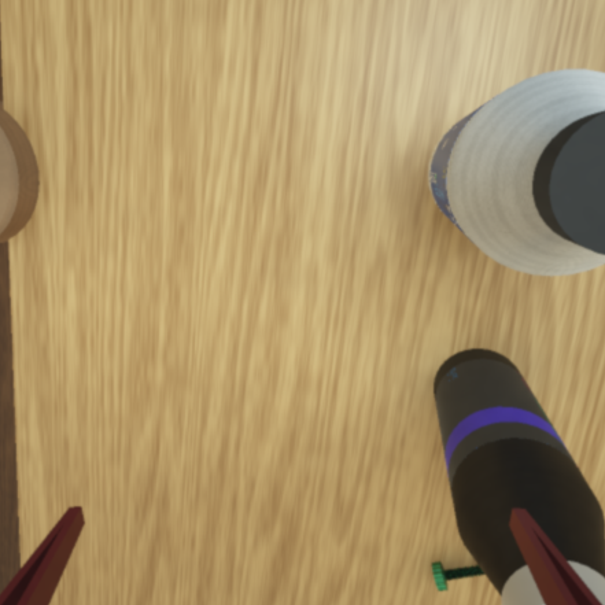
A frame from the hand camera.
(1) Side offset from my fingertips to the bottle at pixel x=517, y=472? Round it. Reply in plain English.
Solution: Close to 0.07 metres right.
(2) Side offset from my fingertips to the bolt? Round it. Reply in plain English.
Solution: Close to 0.09 metres right.
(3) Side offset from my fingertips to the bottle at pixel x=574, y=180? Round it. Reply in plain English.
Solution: Close to 0.06 metres right.
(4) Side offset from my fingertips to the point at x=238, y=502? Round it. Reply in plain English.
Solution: Close to 0.03 metres left.
